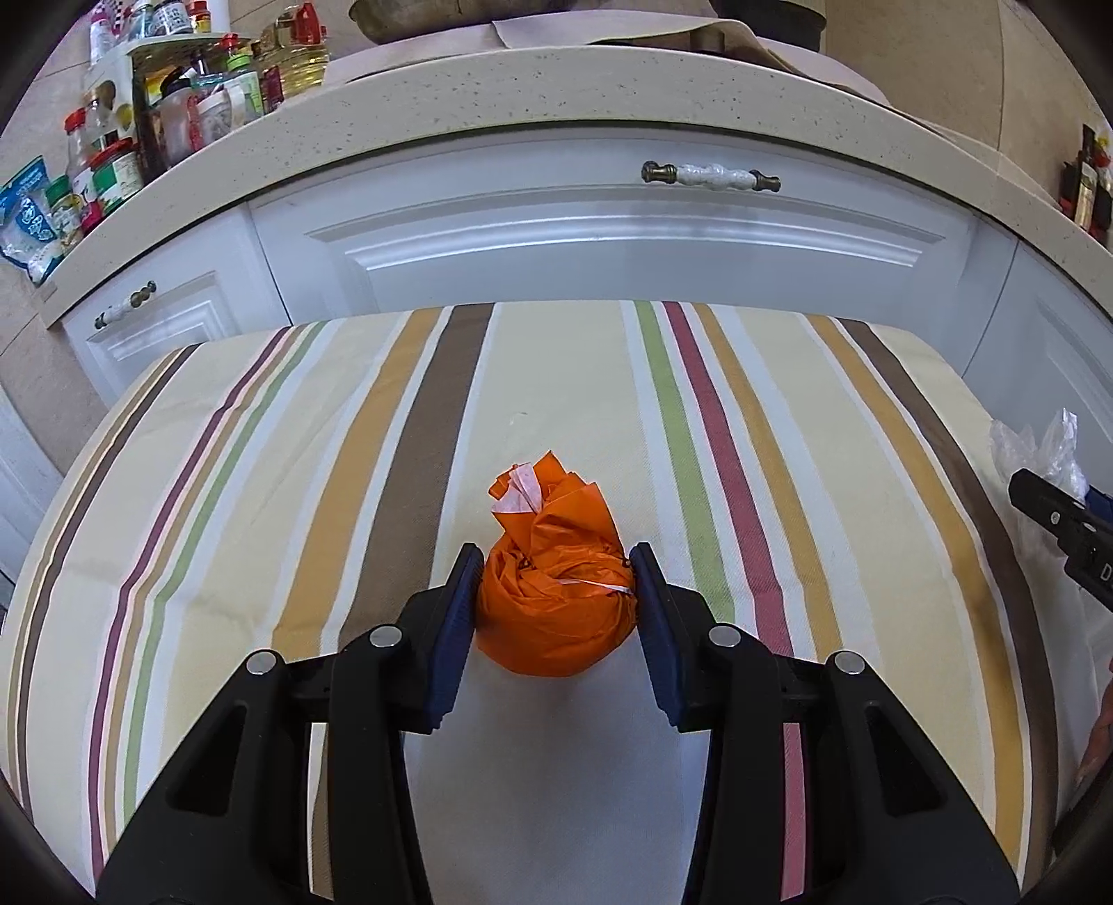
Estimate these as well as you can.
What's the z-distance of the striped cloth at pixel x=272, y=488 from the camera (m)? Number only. 0.180
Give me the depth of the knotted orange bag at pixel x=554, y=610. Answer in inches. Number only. 3.5
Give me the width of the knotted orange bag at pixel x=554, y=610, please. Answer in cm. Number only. 3.5
